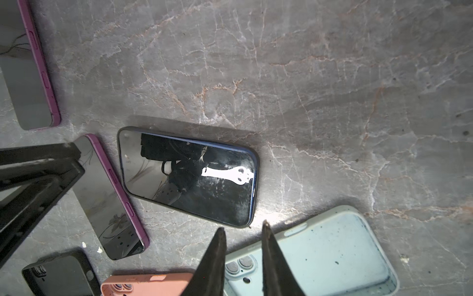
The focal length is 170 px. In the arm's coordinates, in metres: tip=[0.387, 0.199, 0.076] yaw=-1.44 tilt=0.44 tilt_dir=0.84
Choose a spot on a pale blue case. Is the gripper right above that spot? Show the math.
Pale blue case: at (332, 251)
Spot straight below the gripper: (260, 189)
Offset right in the picture ≈ 0.064 m
Offset up in the picture ≈ -0.046 m
Picture right, in the arm's axes = (cos(yaw), sin(yaw)) = (cos(-1.44), sin(-1.44)) = (0.130, -0.991)
Picture up, in the arm's axes = (-sin(yaw), cos(yaw)) = (0.991, 0.130)
Move = offset right × picture right + offset up × picture up = 0.064 × (0.130, -0.991) + (-0.046) × (0.991, 0.130) = (-0.037, -0.069) m
Target = tip + move = (0.387, 0.199) + (-0.037, -0.069) = (0.350, 0.130) m
Distance to move = √((-0.037)² + (-0.069)²) = 0.078 m
Lined up (within 0.02 m)? 0.078 ≥ 0.02, so no
